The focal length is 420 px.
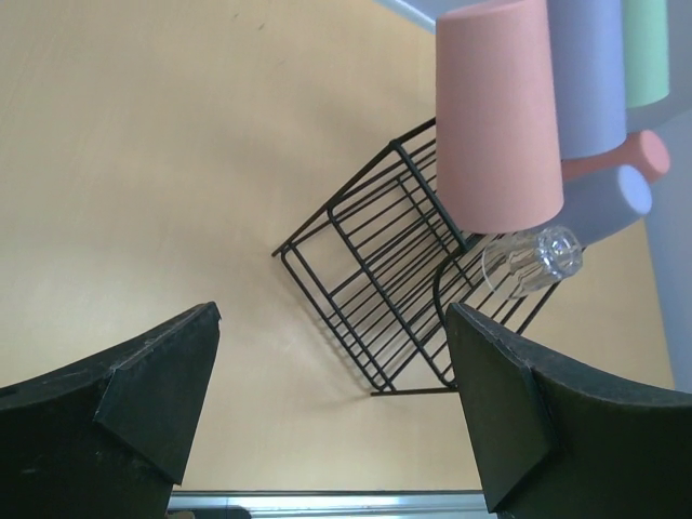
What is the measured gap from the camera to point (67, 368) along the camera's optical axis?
0.296 ft

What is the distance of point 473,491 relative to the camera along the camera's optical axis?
509 mm

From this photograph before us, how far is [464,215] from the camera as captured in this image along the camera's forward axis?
27.6cm

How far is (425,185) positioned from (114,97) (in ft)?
1.19

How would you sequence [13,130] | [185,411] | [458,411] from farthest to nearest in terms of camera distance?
[458,411], [13,130], [185,411]

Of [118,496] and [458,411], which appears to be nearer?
[118,496]

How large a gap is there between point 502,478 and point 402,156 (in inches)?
8.06

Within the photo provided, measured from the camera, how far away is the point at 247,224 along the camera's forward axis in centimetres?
46.6

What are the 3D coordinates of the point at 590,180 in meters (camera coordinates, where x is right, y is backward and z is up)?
(0.238, -0.412, 0.084)

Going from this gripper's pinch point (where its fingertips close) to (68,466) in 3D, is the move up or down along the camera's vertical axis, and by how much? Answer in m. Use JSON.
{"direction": "down", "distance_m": 0.018}

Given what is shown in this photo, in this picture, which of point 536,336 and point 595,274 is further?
point 595,274

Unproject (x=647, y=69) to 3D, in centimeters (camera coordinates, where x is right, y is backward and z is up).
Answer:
(27.3, -38.3, 17.9)

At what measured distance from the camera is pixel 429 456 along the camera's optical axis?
1.621ft

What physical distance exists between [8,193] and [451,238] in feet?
1.64

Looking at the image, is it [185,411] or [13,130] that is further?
[13,130]

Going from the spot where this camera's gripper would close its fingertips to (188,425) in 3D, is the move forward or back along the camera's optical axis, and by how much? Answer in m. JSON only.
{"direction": "back", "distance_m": 0.026}

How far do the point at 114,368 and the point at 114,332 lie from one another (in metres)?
0.34

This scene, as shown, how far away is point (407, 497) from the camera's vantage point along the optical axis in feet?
1.53

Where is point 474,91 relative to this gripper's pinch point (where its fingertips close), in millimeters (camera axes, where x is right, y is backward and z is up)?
(77, -90, 115)

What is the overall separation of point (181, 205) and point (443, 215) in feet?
0.96

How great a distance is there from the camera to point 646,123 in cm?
94.4

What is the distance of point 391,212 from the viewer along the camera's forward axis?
0.56m

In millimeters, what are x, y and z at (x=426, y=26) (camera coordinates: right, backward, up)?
(130, -706, 402)

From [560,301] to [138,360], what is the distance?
0.70m

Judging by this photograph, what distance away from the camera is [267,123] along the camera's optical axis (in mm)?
513

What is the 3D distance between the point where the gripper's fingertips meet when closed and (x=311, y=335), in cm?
32.5

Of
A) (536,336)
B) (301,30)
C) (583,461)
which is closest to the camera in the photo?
(583,461)
